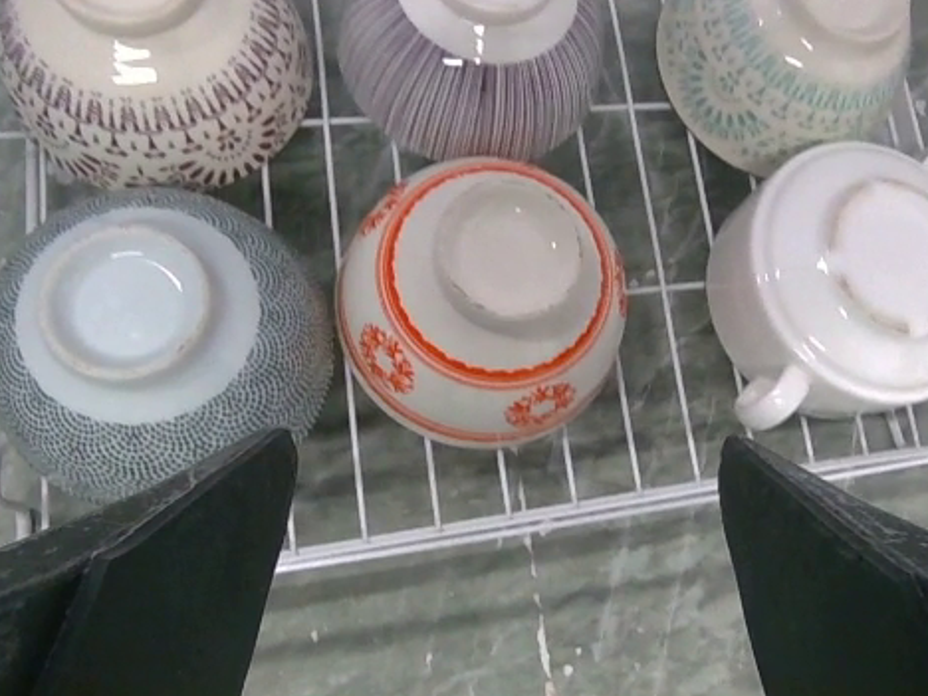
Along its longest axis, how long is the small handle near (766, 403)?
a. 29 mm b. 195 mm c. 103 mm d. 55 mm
a. 29 mm

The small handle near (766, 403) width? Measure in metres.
0.018 m

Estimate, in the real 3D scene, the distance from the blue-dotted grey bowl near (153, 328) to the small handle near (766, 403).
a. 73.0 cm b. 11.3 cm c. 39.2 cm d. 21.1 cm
d. 21.1 cm

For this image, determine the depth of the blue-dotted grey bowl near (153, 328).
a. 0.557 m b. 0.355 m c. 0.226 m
c. 0.226 m

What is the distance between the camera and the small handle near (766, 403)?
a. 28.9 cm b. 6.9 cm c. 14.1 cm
a. 28.9 cm

